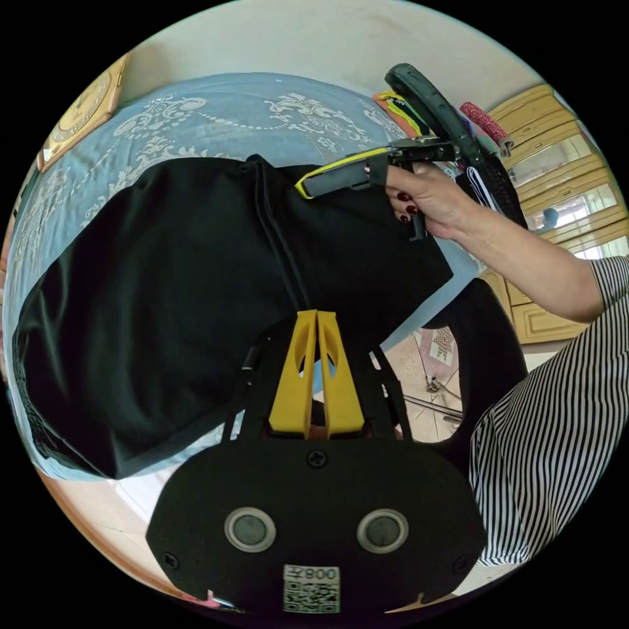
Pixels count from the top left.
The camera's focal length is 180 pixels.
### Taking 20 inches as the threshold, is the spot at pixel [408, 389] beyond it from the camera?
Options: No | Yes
Yes

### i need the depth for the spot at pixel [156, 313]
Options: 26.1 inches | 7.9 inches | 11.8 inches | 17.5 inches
7.9 inches

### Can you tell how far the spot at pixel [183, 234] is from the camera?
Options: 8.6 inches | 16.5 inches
8.6 inches

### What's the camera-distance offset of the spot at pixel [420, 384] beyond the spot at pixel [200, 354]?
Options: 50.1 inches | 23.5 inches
50.1 inches

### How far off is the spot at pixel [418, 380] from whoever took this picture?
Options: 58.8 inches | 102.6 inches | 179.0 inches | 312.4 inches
58.8 inches

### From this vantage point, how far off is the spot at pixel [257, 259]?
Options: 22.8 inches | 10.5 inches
10.5 inches

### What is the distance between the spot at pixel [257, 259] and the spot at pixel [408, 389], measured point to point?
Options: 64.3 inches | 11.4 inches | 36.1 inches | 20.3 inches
64.3 inches

